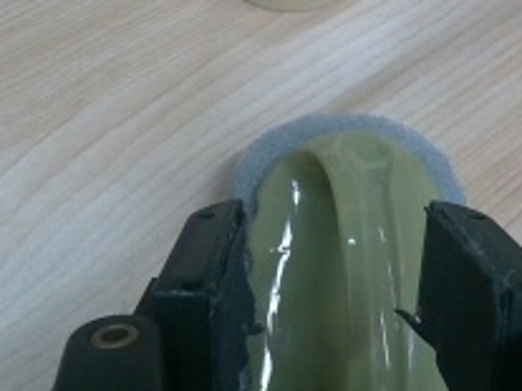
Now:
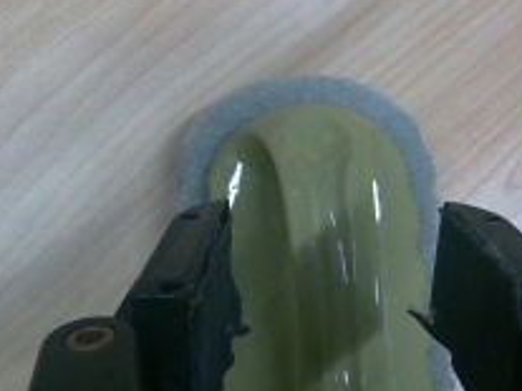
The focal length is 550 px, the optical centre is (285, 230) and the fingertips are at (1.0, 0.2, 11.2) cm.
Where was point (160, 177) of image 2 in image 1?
[208, 203]
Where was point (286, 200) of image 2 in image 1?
[339, 214]
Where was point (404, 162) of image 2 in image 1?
[440, 187]
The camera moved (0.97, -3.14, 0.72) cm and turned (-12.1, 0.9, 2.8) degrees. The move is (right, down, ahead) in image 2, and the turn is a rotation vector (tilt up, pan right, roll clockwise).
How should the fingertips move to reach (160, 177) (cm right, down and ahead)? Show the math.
Same point in image 1: (208, 203)
Lens distortion: small
Without the rotation = (208, 203) rotated by (12.1, -0.9, -2.8) degrees = (192, 88)
Disparity in y = 88 − 177 = -89 px
Pixels from centre = 88 − 230 = -142 px
Depth = (focal length × move down − pixels from centre × move ahead) / disparity = (550 × (-3.14) − (-142) × 0.72) / (-89) = (-1727 − (-102.24)) / (-89) = -1624.76 / (-89) = 18.3 cm
Right of the camera = (x − centre x) × depth / focal length = (160 − 285) × 18.3 / 550 = -4.2 cm
Down from the camera = (y − centre y) × depth / focal length = (177 − 230) × 18.3 / 550 = -1.8 cm
Offset = (right, down, depth) − fingertips = (-4.2, -1.8, 18.3) − (1.0, 0.2, 11.2) = (-5.2, -2.0, 7.1) cm
Would the fingertips close on that exact spot? no
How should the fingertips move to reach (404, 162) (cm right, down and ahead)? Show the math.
Same point in image 1: (440, 187)
Lens distortion: small
Without the rotation = (440, 187) rotated by (12.1, -0.9, -2.8) degrees = (432, 59)
Disparity in y = 59 − 162 = -103 px
Pixels from centre = 59 − 230 = -171 px
Depth = (focal length × move down − pixels from centre × move ahead) / disparity = (550 × (-3.14) − (-171) × 0.72) / (-103) = (-1727 − (-123.12)) / (-103) = -1603.88 / (-103) = 15.6 cm
Right of the camera = (x − centre x) × depth / focal length = (404 − 285) × 15.6 / 550 = 3.4 cm
Down from the camera = (y − centre y) × depth / focal length = (162 − 230) × 15.6 / 550 = -1.9 cm
Offset = (right, down, depth) − fingertips = (3.4, -1.9, 15.6) − (1.0, 0.2, 11.2) = (2.4, -2.1, 4.4) cm
Would the fingertips close on that exact spot? no
